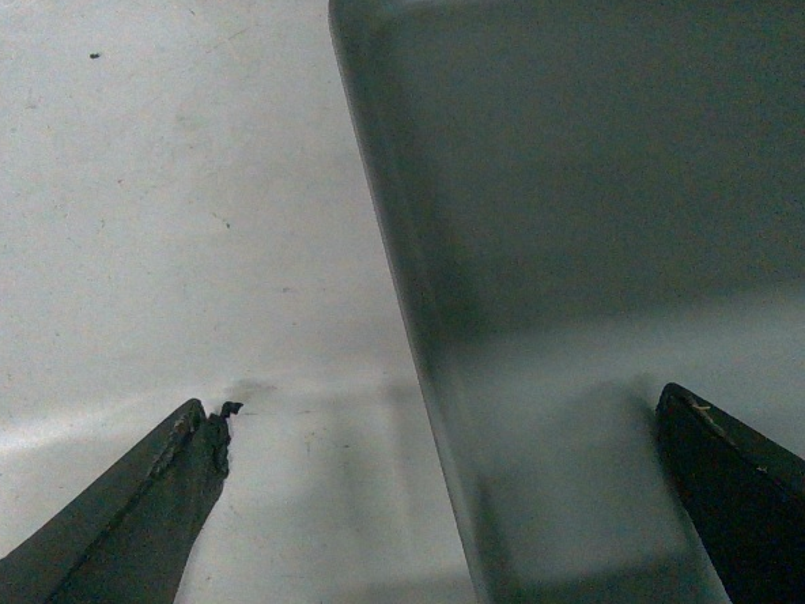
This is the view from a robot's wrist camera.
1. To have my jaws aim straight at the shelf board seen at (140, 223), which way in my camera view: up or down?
Looks like up.
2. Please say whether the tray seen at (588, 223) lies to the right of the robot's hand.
Yep.
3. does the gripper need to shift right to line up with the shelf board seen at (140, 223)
Nope.
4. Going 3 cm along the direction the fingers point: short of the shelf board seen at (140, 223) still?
Yep.
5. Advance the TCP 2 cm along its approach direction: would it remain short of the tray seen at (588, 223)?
Yep.
